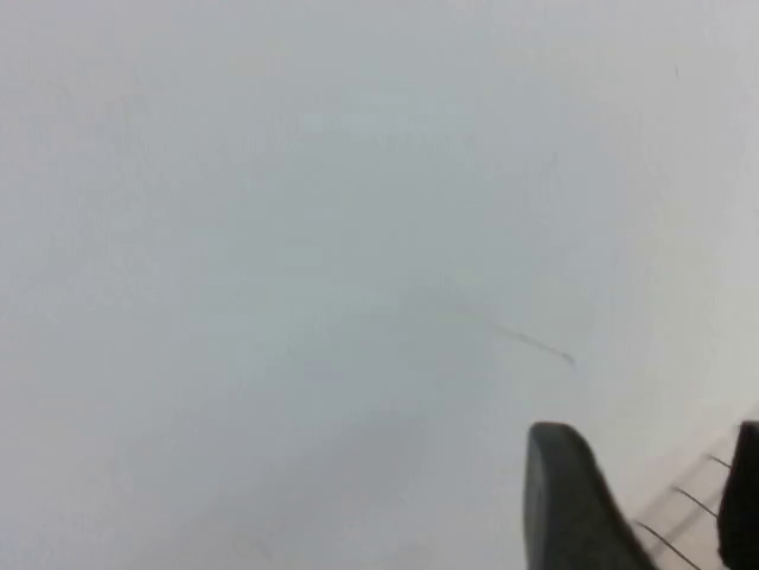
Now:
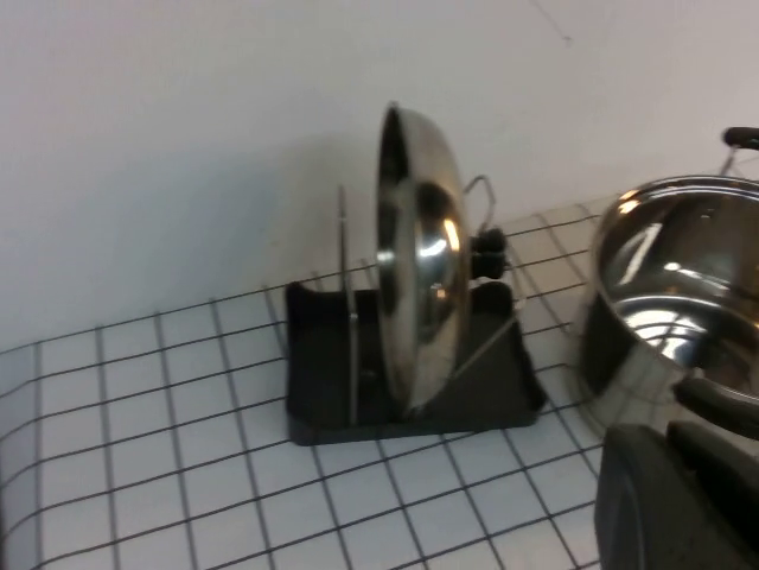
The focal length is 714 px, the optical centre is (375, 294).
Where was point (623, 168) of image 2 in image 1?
[663, 458]
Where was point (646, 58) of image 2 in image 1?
[667, 342]
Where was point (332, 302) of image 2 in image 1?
out of view
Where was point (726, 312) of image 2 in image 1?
out of view
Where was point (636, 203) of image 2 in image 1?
out of view
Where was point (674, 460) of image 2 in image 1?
on the gripper
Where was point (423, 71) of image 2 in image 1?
[411, 474]
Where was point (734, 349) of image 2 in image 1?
out of view
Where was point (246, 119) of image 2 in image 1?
out of view
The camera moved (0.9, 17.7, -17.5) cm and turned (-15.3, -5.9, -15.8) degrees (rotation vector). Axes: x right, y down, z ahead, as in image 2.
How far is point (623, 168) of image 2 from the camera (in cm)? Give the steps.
Match in image 1: (663, 458)
Lens distortion: small
Corrected for the turn = (663, 458) rotated by (15.3, 5.9, 15.8) degrees = (707, 352)
Disparity in y = 352 - 168 = 184 px
Pixels from centre = 352 - 294 = 58 px
Depth = (focal length · move down - pixels from centre · move ahead) / disparity = (714 · 17.7 - 58 · (-17.5)) / 184 = (12637.8 - (-1015)) / 184 = 13652.8 / 184 = 74.2 cm
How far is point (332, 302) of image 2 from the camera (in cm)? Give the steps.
Match in image 1: out of view, so can't triangulate
Estimated depth ≈ 66.3 cm
